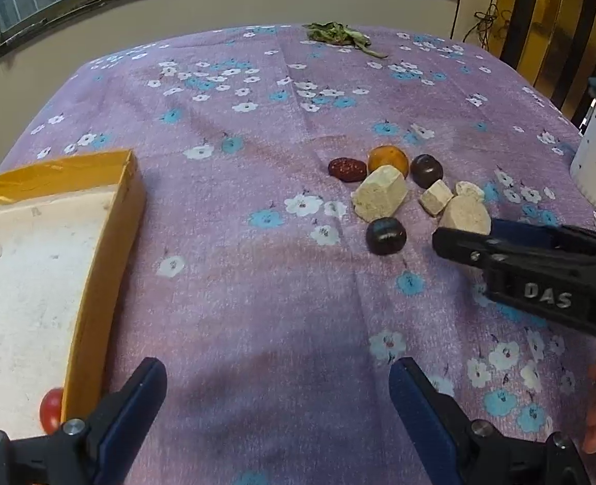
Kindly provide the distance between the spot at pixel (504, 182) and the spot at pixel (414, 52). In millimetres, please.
about 345 millimetres
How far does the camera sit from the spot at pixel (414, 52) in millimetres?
about 465 millimetres
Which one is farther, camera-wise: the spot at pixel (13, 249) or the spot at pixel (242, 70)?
the spot at pixel (242, 70)
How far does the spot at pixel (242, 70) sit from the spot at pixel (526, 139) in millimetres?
about 384 millimetres
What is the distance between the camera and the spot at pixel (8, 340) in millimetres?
about 147 millimetres
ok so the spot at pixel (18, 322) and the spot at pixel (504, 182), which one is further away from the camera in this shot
the spot at pixel (504, 182)
